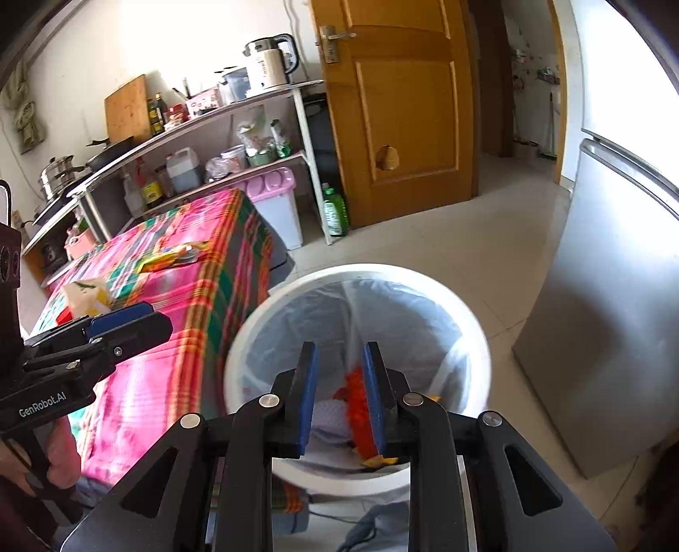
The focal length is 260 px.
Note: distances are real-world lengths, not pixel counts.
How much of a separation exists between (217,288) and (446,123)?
1274 mm

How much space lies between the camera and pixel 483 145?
1990mm

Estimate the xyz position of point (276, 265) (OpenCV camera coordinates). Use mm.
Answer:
(-150, -51, 626)

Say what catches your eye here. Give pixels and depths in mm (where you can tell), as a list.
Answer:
- pink plaid cloth (191,306): 237 mm
- white trash bin (382,271): 294 mm
- orange snack wrapper (174,257): 289 mm
- pink-lidded box (276,199): 1012 mm
- white-and-yellow packet (86,294)
- green bottle (335,212): 1135 mm

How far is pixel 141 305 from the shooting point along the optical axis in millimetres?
154

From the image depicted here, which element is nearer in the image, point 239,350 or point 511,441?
point 511,441

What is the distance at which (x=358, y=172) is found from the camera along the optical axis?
3.551ft

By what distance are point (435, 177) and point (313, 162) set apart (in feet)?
2.13

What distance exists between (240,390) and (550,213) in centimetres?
180.1

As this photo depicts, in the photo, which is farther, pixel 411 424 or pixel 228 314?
pixel 228 314

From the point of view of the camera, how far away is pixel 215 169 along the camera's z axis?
1.06 metres

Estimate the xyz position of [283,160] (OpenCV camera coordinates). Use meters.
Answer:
(-0.260, -0.598, 1.126)

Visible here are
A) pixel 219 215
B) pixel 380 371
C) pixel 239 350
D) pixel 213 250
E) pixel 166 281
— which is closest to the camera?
pixel 380 371

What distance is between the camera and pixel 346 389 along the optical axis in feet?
1.12

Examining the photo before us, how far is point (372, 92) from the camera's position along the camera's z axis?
33.82 inches

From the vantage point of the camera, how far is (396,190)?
1.18m

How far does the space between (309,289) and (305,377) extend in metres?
0.21

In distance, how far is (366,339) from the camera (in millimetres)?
344
